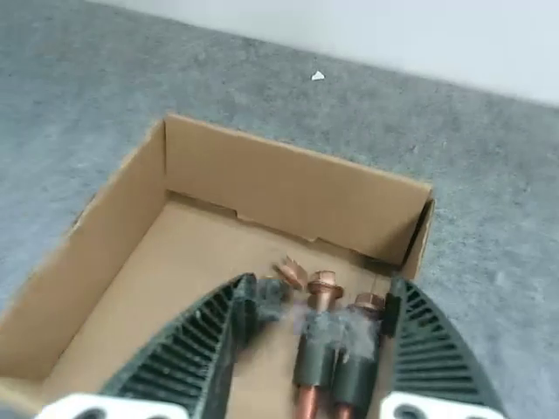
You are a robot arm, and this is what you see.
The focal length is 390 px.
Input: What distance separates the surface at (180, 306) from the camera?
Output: About 21.1 centimetres
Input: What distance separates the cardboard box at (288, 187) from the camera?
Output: About 21.4 centimetres
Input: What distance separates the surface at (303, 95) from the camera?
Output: About 30.9 centimetres
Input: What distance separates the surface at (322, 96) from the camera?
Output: About 30.9 centimetres
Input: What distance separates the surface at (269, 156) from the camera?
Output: About 20.8 centimetres
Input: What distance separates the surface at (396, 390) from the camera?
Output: About 8.0 centimetres
